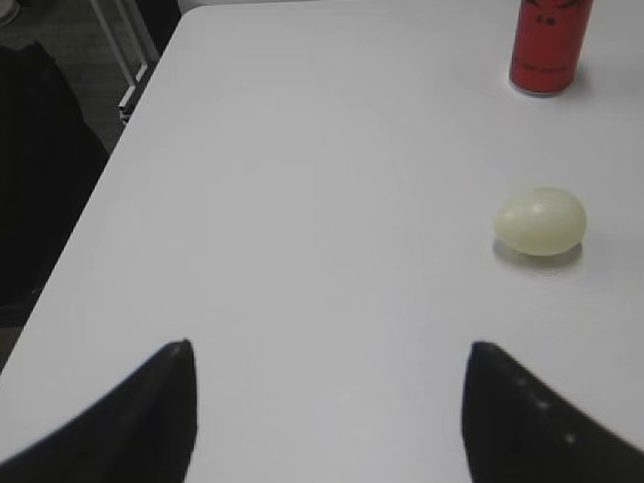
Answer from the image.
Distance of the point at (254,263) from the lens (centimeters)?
It's 40.3 cm away.
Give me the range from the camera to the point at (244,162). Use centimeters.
The depth is 46.9 cm.
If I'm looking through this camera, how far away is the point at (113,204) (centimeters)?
I'd say 45.0 cm.
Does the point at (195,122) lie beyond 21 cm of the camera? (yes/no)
Yes
